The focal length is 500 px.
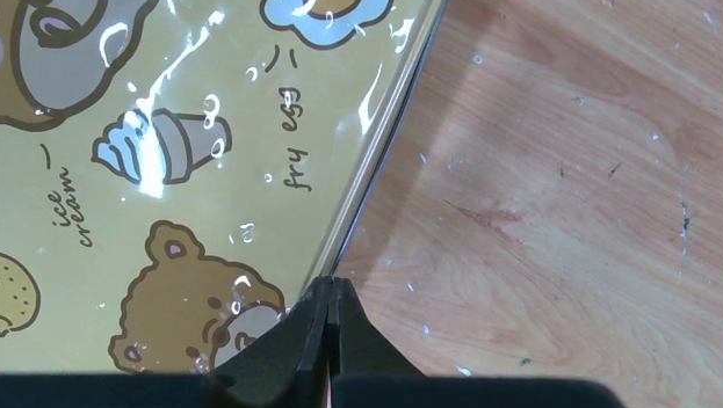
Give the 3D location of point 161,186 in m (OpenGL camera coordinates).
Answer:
(-0.057, 0.005, -0.141)

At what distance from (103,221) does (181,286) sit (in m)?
0.030

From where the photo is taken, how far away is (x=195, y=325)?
15.3 centimetres

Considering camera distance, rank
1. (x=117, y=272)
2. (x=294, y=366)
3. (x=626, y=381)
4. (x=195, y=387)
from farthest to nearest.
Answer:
(x=626, y=381) > (x=117, y=272) > (x=294, y=366) > (x=195, y=387)

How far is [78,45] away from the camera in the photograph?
13.2 cm

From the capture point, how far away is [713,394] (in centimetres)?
20.5

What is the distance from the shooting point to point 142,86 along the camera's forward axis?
0.133 meters

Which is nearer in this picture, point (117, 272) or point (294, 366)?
point (294, 366)

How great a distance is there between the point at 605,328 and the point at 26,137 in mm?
216

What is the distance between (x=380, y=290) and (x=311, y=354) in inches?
4.90

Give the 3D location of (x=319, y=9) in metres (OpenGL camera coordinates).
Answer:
(-0.010, 0.048, -0.126)

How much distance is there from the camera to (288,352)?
87 millimetres

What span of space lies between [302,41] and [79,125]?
67 mm

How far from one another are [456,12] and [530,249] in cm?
9.4

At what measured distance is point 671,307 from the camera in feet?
0.645

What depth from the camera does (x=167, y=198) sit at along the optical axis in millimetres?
142

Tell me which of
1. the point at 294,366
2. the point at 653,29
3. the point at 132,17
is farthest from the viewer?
the point at 653,29

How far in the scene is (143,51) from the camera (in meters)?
0.131

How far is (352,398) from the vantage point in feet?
0.106

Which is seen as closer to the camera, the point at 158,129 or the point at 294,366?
the point at 294,366

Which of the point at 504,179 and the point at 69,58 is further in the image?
the point at 504,179

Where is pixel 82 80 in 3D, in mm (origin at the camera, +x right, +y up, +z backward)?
(-75, 33, -134)

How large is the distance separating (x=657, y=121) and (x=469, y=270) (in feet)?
0.283
